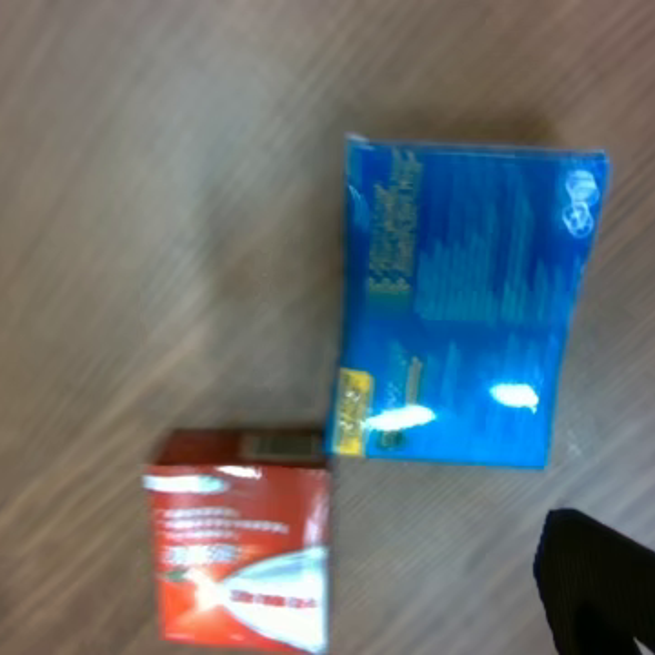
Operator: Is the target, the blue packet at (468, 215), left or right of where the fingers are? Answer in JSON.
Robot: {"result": "right"}
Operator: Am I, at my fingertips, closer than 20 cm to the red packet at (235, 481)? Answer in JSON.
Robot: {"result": true}
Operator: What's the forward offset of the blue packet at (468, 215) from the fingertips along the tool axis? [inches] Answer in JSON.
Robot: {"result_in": 4.7}
